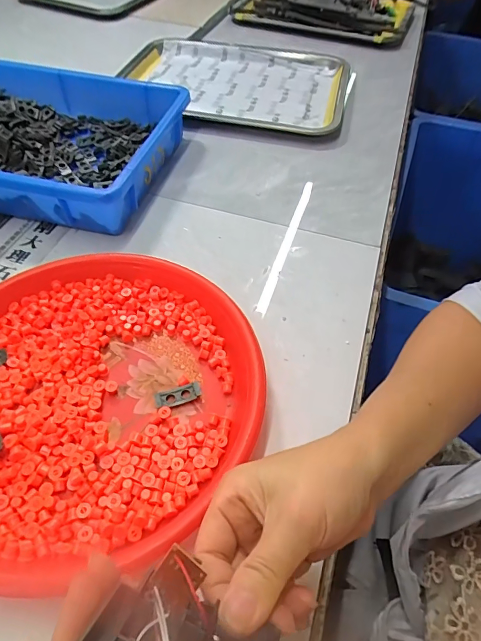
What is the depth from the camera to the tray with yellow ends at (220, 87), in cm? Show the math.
Edges: (121, 69), (345, 103)
Actual size across the view ~ 35.0 cm
Size in the image = sqrt((345 - 121)**2 + (103 - 69)**2) = 227 px
Focal length ~ 400 px
Depth = focal length * actual size / size in the image = 400 * 35.0 / 227 = 61.7 cm
